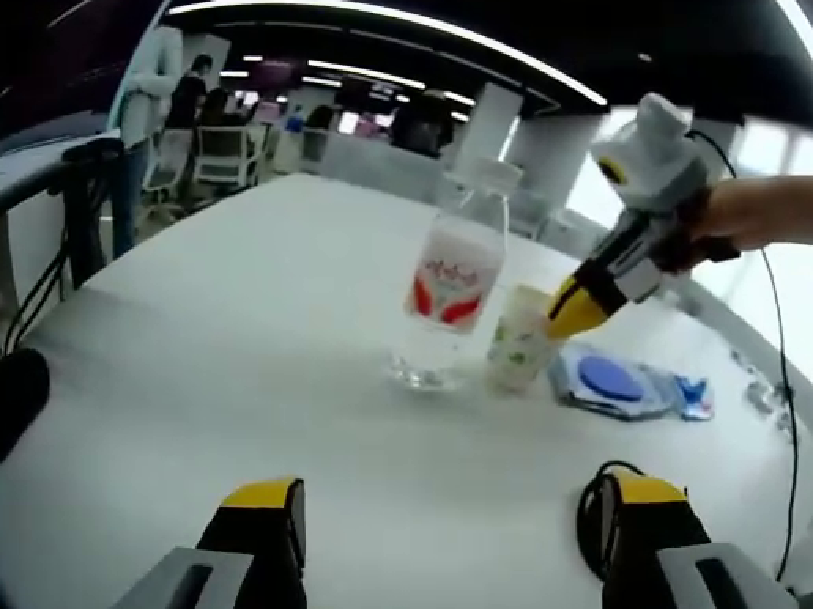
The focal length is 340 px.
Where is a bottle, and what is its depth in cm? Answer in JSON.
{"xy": [460, 262], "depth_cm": 20.5}
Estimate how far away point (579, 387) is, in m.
0.33
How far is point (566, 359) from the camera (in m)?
0.37
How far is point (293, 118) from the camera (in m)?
3.73
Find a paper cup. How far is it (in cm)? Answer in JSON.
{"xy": [523, 351], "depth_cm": 27.8}
